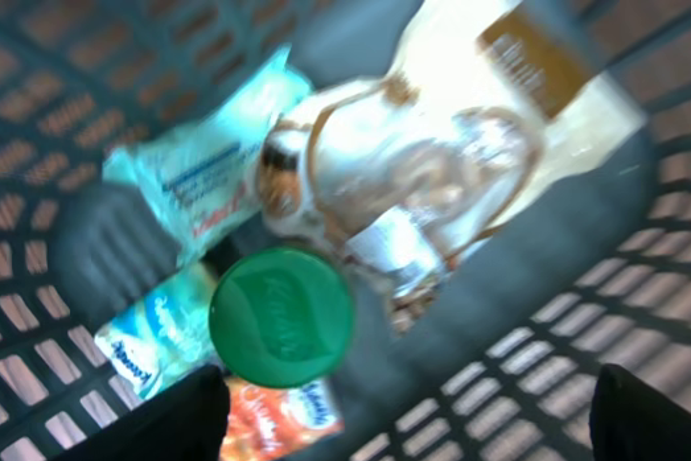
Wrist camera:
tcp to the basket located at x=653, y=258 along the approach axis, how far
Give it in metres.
Roughly 0.145 m.

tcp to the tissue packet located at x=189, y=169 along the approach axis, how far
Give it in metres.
Roughly 0.165 m.

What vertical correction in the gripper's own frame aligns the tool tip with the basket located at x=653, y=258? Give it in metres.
It's 0.046 m down in the gripper's frame.

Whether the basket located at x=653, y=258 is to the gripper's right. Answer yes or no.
Yes.

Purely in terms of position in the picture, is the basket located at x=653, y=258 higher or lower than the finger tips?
In the picture, the basket located at x=653, y=258 appears higher than the finger tips.

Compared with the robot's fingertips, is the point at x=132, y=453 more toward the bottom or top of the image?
The point at x=132, y=453 is nearer the bottom of the image than the robot's fingertips.

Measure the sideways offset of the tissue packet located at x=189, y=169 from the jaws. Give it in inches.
It's 4.5 in left.

